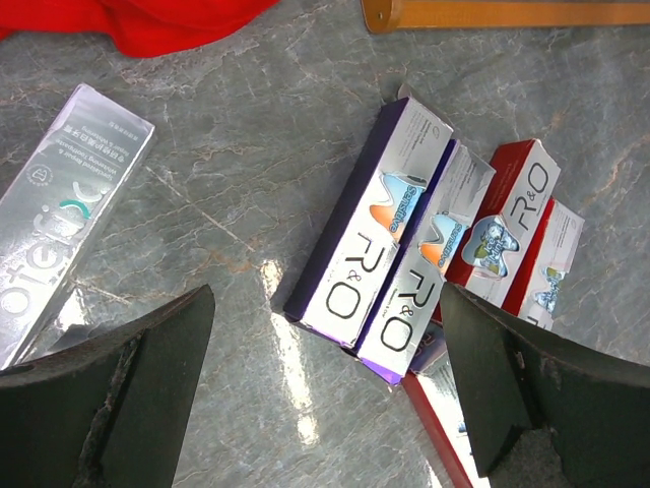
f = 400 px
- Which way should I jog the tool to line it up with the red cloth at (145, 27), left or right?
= left
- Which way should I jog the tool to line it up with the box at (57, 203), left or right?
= left
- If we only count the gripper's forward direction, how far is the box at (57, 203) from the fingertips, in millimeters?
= 73
